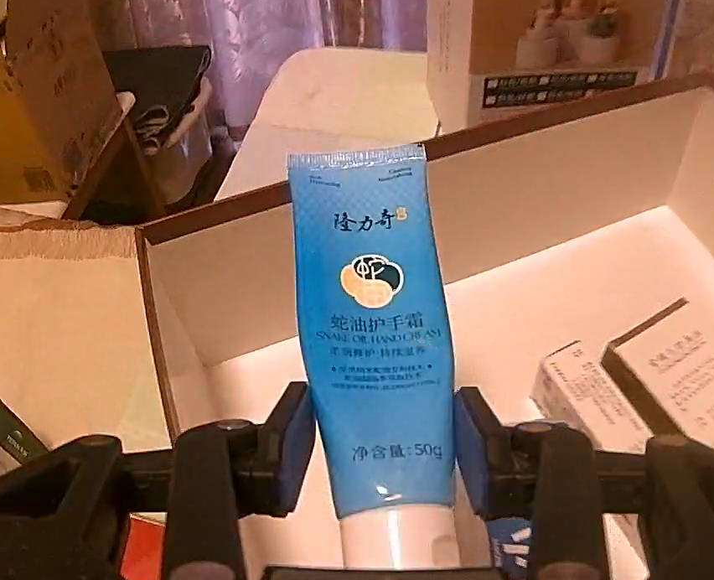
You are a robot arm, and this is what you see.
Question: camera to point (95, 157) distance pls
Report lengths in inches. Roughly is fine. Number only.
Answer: 41

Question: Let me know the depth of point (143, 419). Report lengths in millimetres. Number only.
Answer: 341

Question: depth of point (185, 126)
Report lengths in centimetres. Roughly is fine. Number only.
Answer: 137

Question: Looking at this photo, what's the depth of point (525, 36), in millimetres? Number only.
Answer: 346

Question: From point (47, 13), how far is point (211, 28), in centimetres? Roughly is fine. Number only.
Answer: 69

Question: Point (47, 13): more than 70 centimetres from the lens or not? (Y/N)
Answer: Y

